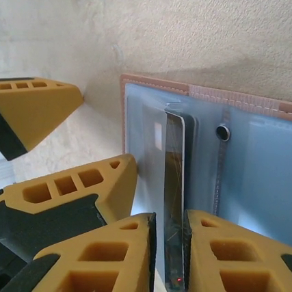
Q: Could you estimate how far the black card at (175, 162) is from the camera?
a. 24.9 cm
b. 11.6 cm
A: b
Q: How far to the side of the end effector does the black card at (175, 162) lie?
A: Right by 0.2 cm.
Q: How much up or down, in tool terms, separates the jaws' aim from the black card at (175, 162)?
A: Up by 0.6 cm.
